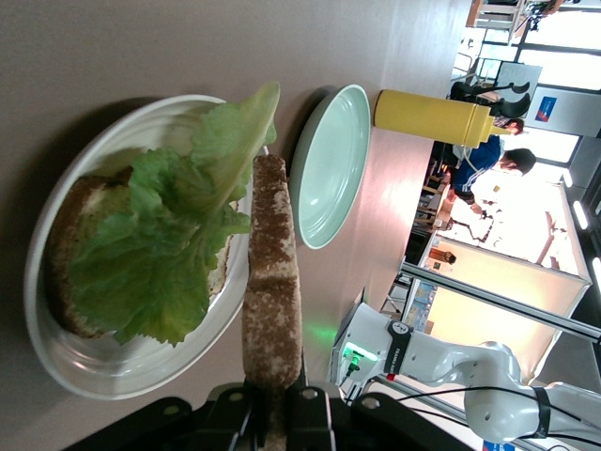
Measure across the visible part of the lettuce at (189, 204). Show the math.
Real size ≈ 17.1 cm
Edges: (113, 330), (260, 89)
Size in pixels = √((260 - 113)² + (330 - 89)²) = 282 px
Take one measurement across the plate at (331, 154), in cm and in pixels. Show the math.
Real size ≈ 19.0 cm
Edges: (308, 246), (348, 86)
Size in pixels = √((348 - 308)² + (246 - 86)²) = 165 px
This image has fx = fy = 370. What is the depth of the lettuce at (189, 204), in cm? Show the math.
Distance from the camera = focal length · real size / size in pixels = 370 · 17.1 / 282 = 22.4 cm
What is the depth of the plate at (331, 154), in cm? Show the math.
Distance from the camera = focal length · real size / size in pixels = 370 · 19.0 / 165 = 42.6 cm
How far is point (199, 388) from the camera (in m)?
0.361
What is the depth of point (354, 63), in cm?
45.9
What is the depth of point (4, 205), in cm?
16.2
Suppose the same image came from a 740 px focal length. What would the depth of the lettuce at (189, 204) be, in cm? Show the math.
Distance from the camera = focal length · real size / size in pixels = 740 · 17.1 / 282 = 44.9 cm
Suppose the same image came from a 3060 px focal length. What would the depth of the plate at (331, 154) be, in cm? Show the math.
Distance from the camera = focal length · real size / size in pixels = 3060 · 19.0 / 165 = 352.4 cm
